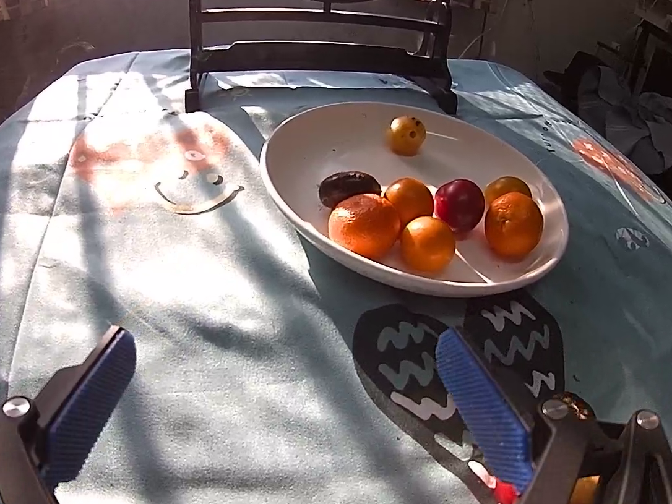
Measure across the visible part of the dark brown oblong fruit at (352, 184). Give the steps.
Actual span: about 4.0 cm
Opposite edges: (319, 195), (375, 178)
Span in pixels = sqrt((375 - 319)^2 + (195 - 178)^2) = 59 px
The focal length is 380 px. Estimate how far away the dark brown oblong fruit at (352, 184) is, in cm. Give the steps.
Distance from the camera = focal length * actual span / span in pixels = 380 * 4.0 / 59 = 25.8 cm
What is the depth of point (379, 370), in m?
0.191
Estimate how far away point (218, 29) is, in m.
0.959
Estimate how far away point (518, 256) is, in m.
0.232
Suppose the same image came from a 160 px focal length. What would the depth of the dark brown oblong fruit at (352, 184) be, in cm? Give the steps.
Distance from the camera = focal length * actual span / span in pixels = 160 * 4.0 / 59 = 10.8 cm
